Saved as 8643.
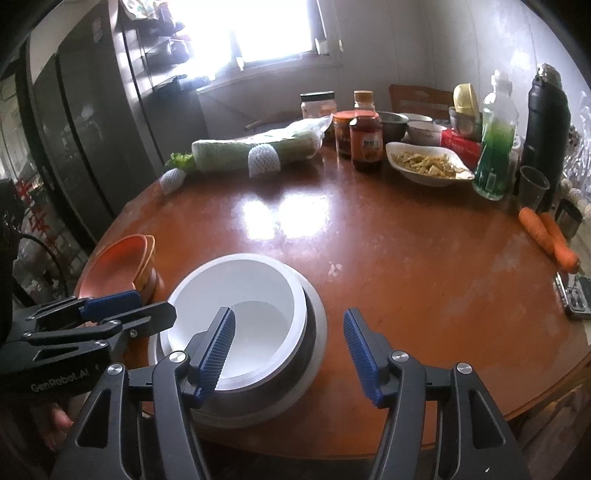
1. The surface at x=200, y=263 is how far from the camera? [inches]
I'd estimate 11 inches.
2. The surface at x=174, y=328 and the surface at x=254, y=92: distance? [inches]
Approximately 57 inches.
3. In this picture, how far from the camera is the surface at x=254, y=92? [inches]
Estimated at 45 inches.
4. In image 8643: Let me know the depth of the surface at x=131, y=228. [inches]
Looks like 16 inches.
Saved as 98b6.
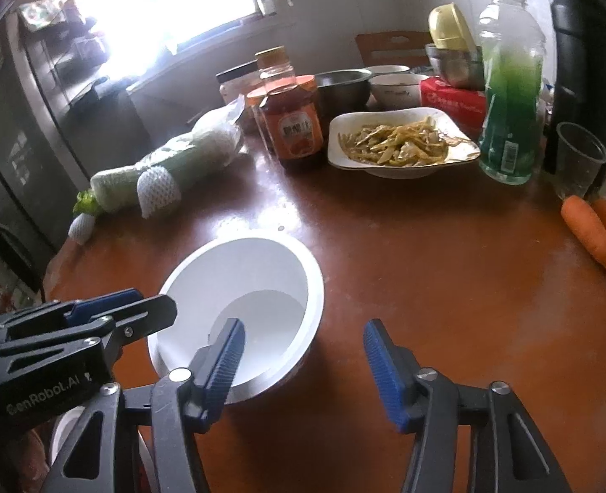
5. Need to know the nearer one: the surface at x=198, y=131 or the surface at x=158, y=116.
That's the surface at x=198, y=131.
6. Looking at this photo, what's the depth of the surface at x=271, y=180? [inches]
Looks like 12 inches.
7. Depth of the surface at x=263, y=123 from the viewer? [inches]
That's 13 inches.
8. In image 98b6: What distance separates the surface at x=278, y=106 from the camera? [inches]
The camera is 10 inches from the surface at x=278, y=106.
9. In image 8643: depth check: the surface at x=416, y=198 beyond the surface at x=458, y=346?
yes
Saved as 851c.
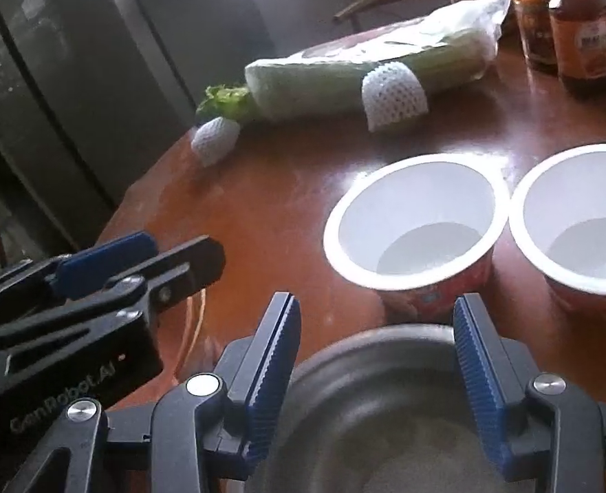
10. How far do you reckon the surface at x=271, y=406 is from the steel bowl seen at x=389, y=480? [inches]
The distance is about 5 inches.
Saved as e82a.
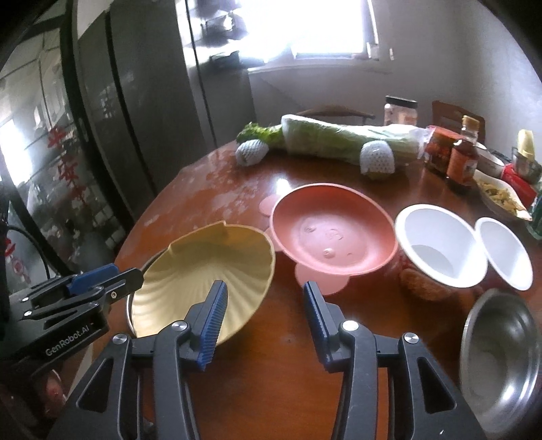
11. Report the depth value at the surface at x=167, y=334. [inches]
It's 3 inches away.
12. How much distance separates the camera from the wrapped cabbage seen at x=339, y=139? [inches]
The wrapped cabbage seen at x=339, y=139 sits about 13 inches away.
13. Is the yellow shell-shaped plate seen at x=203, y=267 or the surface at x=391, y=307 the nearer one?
I'd say the surface at x=391, y=307.
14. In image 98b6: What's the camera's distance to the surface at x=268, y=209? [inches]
The surface at x=268, y=209 sits about 11 inches away.
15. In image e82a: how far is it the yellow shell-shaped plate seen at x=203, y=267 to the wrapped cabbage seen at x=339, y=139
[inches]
Estimated: 12 inches.
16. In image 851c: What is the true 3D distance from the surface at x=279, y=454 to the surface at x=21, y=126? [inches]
About 59 inches.
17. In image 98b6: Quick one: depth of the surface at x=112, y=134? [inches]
That's 34 inches.
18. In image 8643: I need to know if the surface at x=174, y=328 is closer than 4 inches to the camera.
no
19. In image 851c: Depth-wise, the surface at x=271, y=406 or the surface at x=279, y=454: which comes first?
I'd say the surface at x=271, y=406.
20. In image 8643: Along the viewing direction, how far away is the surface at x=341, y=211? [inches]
The surface at x=341, y=211 sits about 12 inches away.
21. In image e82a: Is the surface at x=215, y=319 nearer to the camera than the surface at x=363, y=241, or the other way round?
The surface at x=215, y=319 sits closer.
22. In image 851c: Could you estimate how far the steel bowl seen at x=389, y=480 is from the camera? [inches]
It's about 7 inches away.
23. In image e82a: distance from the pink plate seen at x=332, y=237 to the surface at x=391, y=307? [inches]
I get 4 inches.
